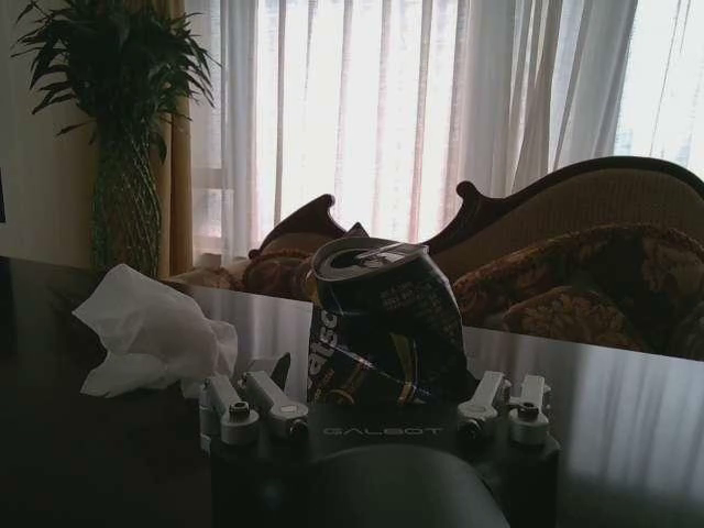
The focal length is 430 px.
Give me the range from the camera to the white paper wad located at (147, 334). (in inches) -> 9.0 inches
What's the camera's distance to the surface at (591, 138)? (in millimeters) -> 1929 millimeters
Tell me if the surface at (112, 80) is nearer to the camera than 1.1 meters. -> no
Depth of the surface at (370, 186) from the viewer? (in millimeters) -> 2285 millimeters
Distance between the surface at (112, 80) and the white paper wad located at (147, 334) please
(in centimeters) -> 192.1 centimeters
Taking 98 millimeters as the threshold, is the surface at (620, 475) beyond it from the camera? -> yes
